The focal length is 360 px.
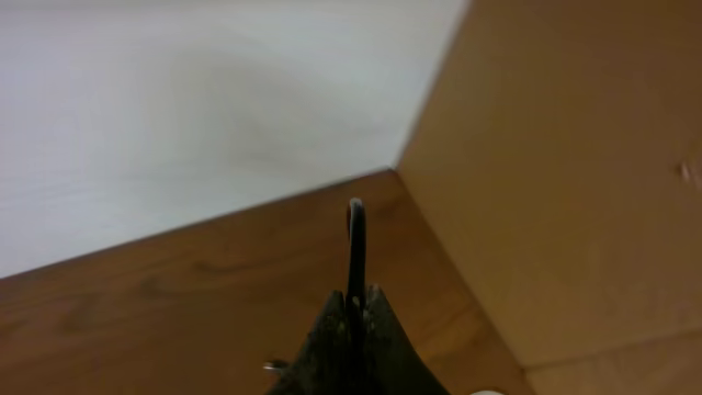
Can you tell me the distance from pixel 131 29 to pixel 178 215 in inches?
11.67

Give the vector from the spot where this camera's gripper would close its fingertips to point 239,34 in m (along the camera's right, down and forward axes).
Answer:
(-0.106, -0.193, 0.253)

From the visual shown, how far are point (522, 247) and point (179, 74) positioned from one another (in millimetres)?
476

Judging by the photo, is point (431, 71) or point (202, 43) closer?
point (202, 43)

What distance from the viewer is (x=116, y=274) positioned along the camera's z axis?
512 mm

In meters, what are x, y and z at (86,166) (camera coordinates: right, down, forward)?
(-0.285, -0.033, 0.384)

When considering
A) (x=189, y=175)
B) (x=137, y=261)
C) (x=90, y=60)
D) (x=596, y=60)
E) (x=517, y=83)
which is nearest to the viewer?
(x=90, y=60)

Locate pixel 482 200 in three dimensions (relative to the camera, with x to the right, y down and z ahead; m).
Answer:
(0.204, 0.006, 0.540)

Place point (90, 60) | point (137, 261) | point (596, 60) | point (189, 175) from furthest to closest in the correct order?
point (137, 261) > point (189, 175) > point (596, 60) > point (90, 60)

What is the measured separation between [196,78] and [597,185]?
0.437m

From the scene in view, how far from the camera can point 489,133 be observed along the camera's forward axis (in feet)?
1.614

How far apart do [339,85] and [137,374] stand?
17.87 inches

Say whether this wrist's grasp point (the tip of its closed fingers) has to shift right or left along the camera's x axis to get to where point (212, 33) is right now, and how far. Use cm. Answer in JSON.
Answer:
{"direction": "left", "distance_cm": 12.8}

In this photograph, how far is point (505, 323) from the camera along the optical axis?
56.5cm

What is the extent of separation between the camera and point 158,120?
1.247 feet

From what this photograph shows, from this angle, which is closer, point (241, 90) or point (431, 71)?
point (241, 90)

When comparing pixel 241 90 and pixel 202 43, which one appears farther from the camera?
pixel 241 90

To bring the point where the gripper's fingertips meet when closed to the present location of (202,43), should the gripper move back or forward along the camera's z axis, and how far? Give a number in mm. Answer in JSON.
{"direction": "forward", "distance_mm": 243}

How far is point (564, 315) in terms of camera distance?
0.461 metres

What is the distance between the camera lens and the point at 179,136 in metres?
0.412

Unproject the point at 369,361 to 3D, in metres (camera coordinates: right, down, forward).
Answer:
(0.004, 0.030, 0.064)

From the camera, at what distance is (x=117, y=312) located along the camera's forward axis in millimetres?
486

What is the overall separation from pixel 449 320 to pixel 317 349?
56.4 centimetres

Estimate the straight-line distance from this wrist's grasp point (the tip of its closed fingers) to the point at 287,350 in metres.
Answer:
0.456

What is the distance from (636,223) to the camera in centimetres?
35.3

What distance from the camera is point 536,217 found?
46.0 cm

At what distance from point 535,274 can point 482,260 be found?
0.323 feet
